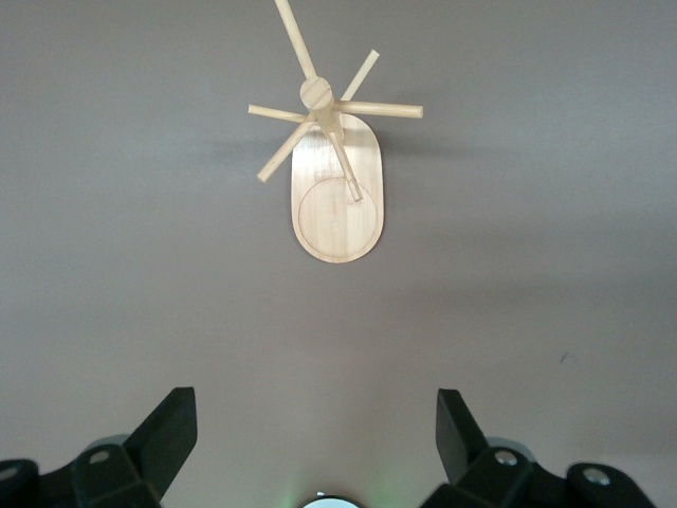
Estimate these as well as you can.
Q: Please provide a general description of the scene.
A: A light wooden stand with several pegs branching from a central post rises from a rounded, elongated base on a plain grey surface. Two black gripper fingers extend into view from the lower corners of the image. A small part of a round, pale object is visible at the bottom edge between them.
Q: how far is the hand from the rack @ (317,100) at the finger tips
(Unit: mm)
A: 261
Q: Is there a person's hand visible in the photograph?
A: No, there is not.
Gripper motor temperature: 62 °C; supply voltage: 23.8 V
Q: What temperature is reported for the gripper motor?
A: The gripper motor temperature is reported as 62 °C.
